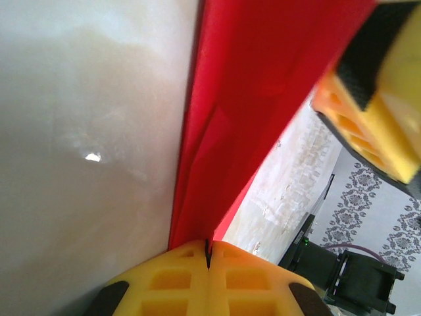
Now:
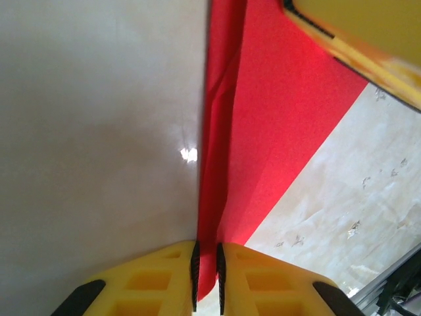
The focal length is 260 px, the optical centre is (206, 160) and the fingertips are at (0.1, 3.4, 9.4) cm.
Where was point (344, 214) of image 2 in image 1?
[251, 242]
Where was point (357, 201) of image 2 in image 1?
[260, 227]
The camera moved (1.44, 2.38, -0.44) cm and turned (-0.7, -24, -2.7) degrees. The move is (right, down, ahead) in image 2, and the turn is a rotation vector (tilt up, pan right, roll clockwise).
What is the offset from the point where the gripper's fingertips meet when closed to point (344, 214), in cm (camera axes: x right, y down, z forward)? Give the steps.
Same point in image 1: (251, 242)
Lens distortion: small
Corrected for the turn = (251, 242) rotated by (0.7, 24, 2.7) degrees = (375, 258)
Shift in y = 258 − 214 = 44 px
Pixels from centre = 258 − 160 = 98 px
Depth = (focal length × move down − pixels from centre × move ahead) ÷ shift = (260 × 2.38 − 98 × (-0.44)) ÷ 44 = (618.8 − (-43.12)) ÷ 44 = 661.92 ÷ 44 = 15.0 cm
Right of the camera ≈ 8.1 cm
Down from the camera ≈ 3.2 cm
From the fingertips = (right, down, depth) − fingertips = (8.1, 3.2, 15.0) − (0.1, 3.4, 9.4) = (8.0, -0.2, 5.6) cm
Between the fingers? no
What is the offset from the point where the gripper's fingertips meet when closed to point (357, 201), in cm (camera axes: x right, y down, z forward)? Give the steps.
Same point in image 1: (260, 227)
Lens distortion: small
Corrected for the turn = (260, 227) rotated by (0.7, 24, 2.7) degrees = (388, 243)
Shift in y = 243 − 201 = 42 px
Pixels from centre = 243 − 160 = 83 px
Depth = (focal length × move down − pixels from centre × move ahead) ÷ shift = (260 × 2.38 − 83 × (-0.44)) ÷ 42 = (618.8 − (-36.52)) ÷ 42 = 655.32 ÷ 42 = 15.6 cm
Right of the camera = (x − centre x) × depth ÷ focal length = (357 − 206) × 15.6 ÷ 260 = 9.1 cm
Down from the camera = (y − centre y) × depth ÷ focal length = (201 − 160) × 15.6 ÷ 260 = 2.5 cm
From the fingertips = (right, down, depth) − fingertips = (9.1, 2.5, 15.6) − (0.1, 3.4, 9.4) = (9.0, -0.9, 6.2) cm
Between the fingers? no
